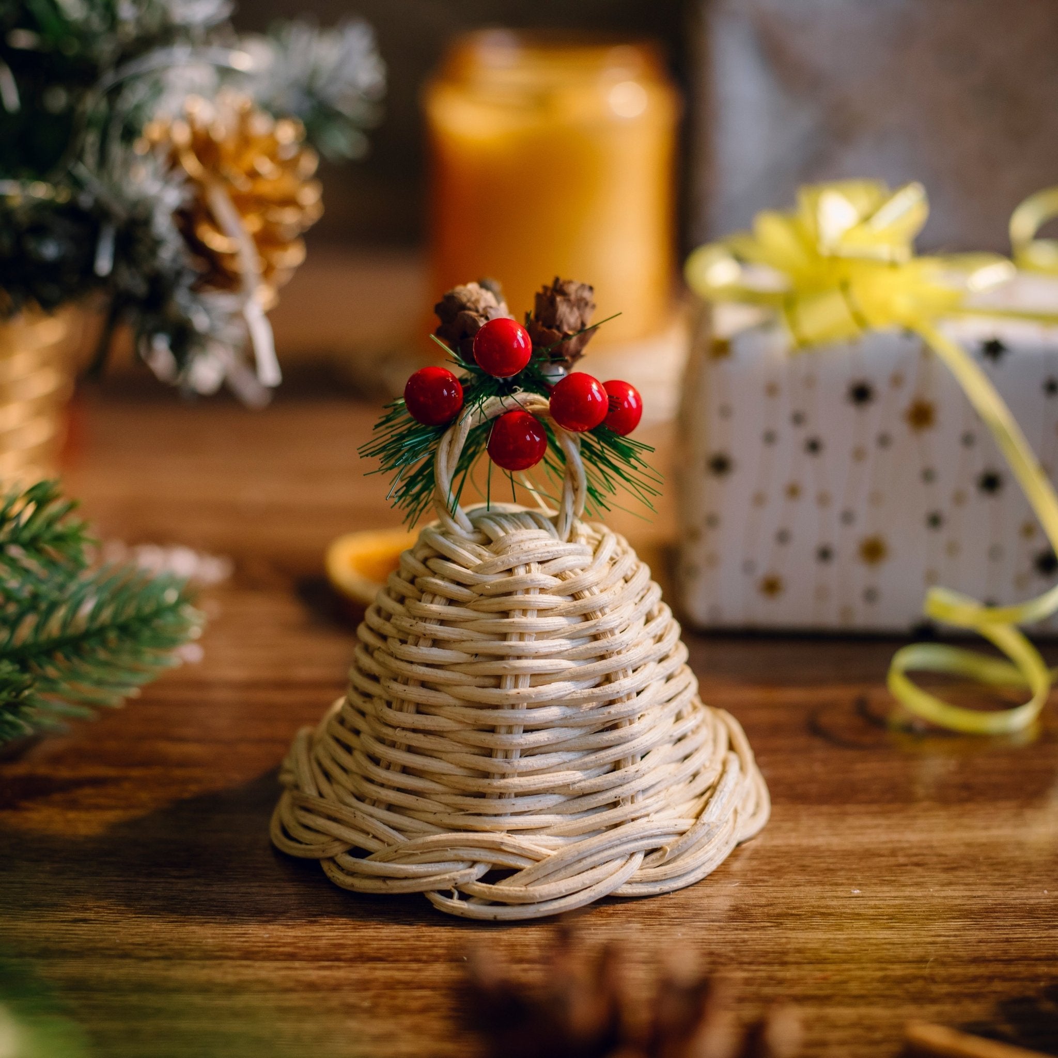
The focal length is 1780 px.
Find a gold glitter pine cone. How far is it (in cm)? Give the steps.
Position in the image: (247, 182)
Opposite edges: (206, 99), (284, 281)
Apparent size = sqrt((284 - 206)**2 + (281 - 99)**2) = 198 px
Actual size ~ 5.3 cm
Depth = focal length * actual size / apparent size = 1780 * 5.3 / 198 = 47.6 cm
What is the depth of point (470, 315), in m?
0.367
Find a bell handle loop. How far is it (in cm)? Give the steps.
Position in the image: (487, 415)
Opposite edges: (434, 460), (583, 466)
Apparent size = sqrt((583 - 434)**2 + (466 - 460)**2) = 149 px
Actual size ~ 3.1 cm
Depth = focal length * actual size / apparent size = 1780 * 3.1 / 149 = 37.0 cm
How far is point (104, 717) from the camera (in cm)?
44.6
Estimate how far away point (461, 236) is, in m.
0.667
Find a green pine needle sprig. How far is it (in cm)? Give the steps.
Position in the image: (479, 386)
Opposite edges: (363, 446), (651, 452)
Apparent size = sqrt((651 - 363)**2 + (452 - 446)**2) = 288 px
Actual size ~ 6.1 cm
Depth = focal length * actual size / apparent size = 1780 * 6.1 / 288 = 37.7 cm
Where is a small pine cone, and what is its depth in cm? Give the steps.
Position in the image: (562, 319)
Opposite edges: (556, 360), (568, 279)
Apparent size = sqrt((568 - 556)**2 + (360 - 279)**2) = 82 px
Actual size ~ 1.7 cm
Depth = focal length * actual size / apparent size = 1780 * 1.7 / 82 = 36.9 cm
